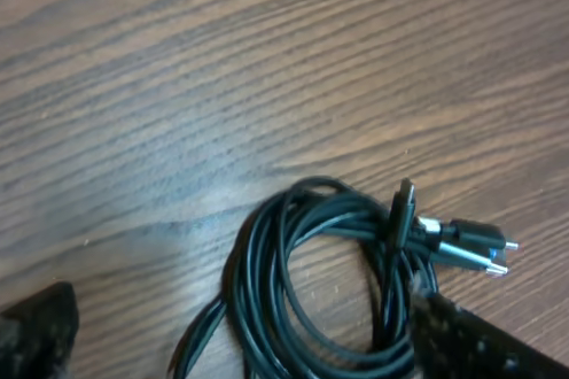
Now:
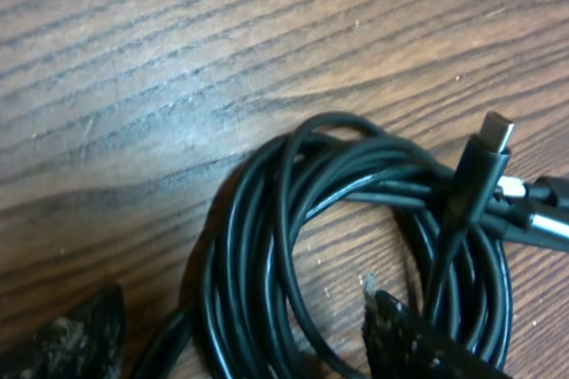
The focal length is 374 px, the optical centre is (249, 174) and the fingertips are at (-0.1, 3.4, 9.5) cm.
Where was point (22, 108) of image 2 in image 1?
[128, 174]
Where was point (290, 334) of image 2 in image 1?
[288, 320]
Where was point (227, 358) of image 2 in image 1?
[251, 331]
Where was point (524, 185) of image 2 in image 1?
[440, 224]
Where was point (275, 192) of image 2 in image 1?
[277, 227]
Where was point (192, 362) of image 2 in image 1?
[225, 334]
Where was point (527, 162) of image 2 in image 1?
[461, 210]
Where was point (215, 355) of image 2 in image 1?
[242, 328]
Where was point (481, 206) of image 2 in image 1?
[404, 236]
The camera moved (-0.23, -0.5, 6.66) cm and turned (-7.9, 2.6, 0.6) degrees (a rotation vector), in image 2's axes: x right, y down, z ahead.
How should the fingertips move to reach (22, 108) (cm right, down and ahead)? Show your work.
Same point in image 1: (128, 174)
Lens distortion: small
Corrected for the turn = (128, 174) rotated by (7.9, -2.6, -0.6) degrees = (107, 123)
Parallax in x = 107 − 22 = 85 px
Pixels from centre = 107 − 249 = -142 px
Depth = (focal length × move right − pixels from centre × move ahead) ÷ parallax = (374 × (-0.23) − (-142) × 6.66) ÷ 85 = (-86.02 − (-945.72)) ÷ 85 = 859.7 ÷ 85 = 10.1 cm
Right of the camera = (x − centre x) × depth ÷ focal length = (22 − 249) × 10.1 ÷ 374 = -6.1 cm
Down from the camera = (y − centre y) × depth ÷ focal length = (108 − 174) × 10.1 ÷ 374 = -1.8 cm
Offset = (right, down, depth) − fingertips = (-6.1, -1.8, 10.1) − (-0.1, 3.4, 9.5) = (-6.0, -5.2, 0.6) cm
Would the fingertips close on that exact spot? no
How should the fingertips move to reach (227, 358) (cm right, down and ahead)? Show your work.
Same point in image 1: (251, 331)
Lens distortion: small
Corrected for the turn = (251, 331) rotated by (7.9, -2.6, -0.6) degrees = (236, 273)
Parallax in y = 273 − 358 = -85 px
Pixels from centre = 273 − 174 = 99 px
Depth = (focal length × move down − pixels from centre × move ahead) ÷ parallax = (374 × (-0.5) − 99 × 6.66) ÷ (-85) = (-187 − 659.34) ÷ (-85) = -846.34 ÷ (-85) = 10.0 cm
Right of the camera = (x − centre x) × depth ÷ focal length = (227 − 249) × 10.0 ÷ 374 = -0.6 cm
Down from the camera = (y − centre y) × depth ÷ focal length = (358 − 174) × 10.0 ÷ 374 = 4.9 cm
Offset = (right, down, depth) − fingertips = (-0.6, 4.9, 10.0) − (-0.1, 3.4, 9.5) = (-0.5, 1.5, 0.5) cm
Would the fingertips close on that exact spot? maybe
